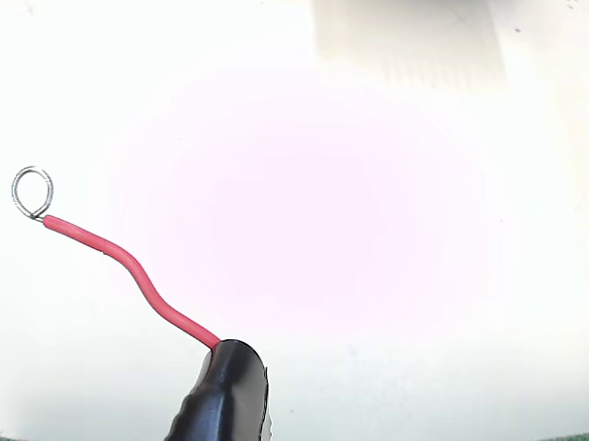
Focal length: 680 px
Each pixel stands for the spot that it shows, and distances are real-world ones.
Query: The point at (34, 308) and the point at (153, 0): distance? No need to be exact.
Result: 6 in
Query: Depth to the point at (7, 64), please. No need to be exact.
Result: 11 in
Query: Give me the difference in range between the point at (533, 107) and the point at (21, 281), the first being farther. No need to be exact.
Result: 2 in
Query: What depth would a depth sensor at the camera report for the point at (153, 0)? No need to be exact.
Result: 12 in
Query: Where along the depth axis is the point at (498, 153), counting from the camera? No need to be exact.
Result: 11 in
